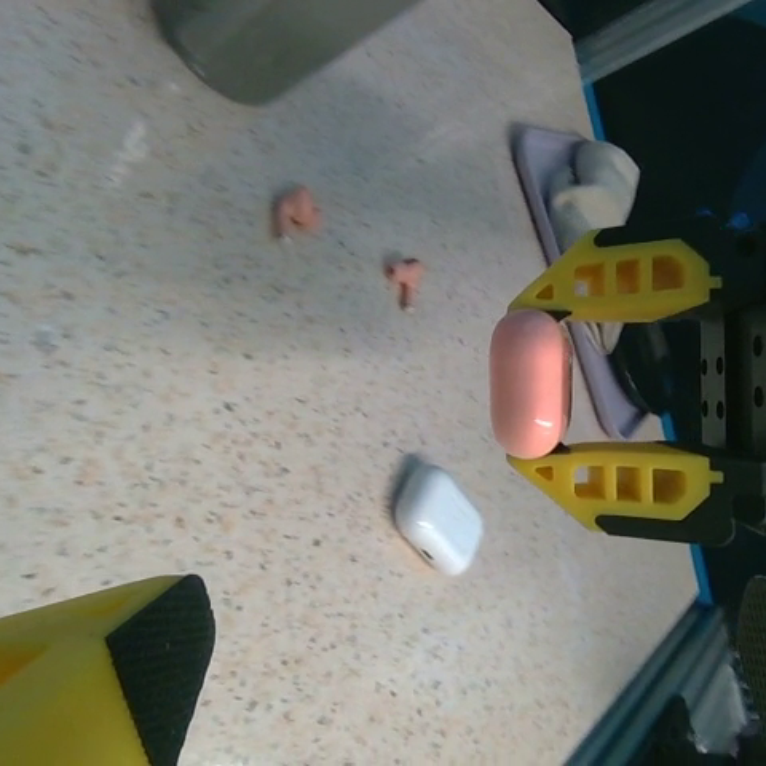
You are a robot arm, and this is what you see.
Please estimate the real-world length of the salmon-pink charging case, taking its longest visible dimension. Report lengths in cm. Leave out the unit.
4.3
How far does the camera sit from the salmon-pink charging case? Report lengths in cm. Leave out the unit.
17.4
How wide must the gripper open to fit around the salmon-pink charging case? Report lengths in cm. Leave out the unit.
2.4
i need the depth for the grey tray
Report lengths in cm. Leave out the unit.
59.6
